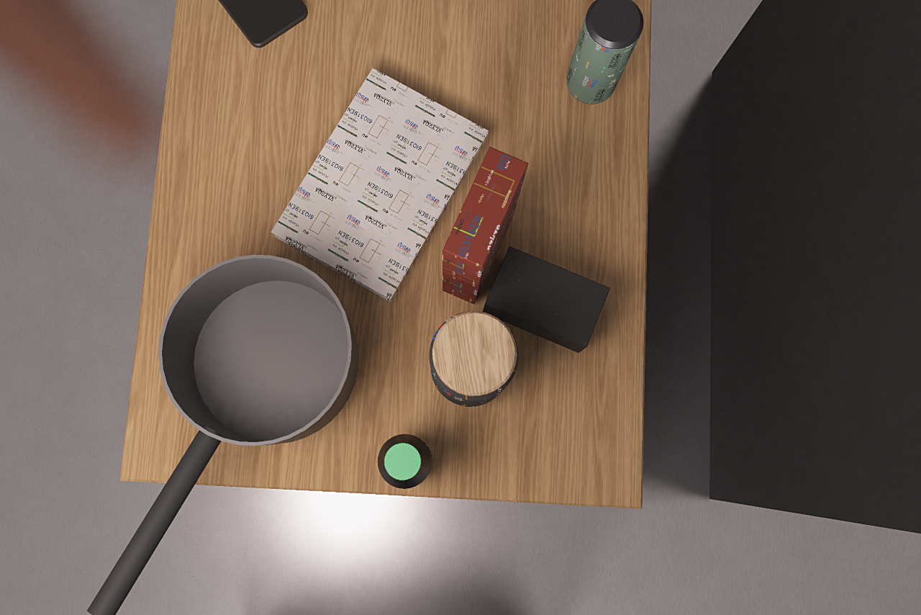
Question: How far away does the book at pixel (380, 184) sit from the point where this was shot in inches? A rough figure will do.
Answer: 34

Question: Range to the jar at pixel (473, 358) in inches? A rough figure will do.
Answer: 29

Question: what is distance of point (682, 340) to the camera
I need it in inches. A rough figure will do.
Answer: 63

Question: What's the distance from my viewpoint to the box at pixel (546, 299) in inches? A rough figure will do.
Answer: 32

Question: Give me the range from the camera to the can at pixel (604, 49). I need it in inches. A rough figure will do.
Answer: 31

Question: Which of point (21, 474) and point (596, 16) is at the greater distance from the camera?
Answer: point (21, 474)

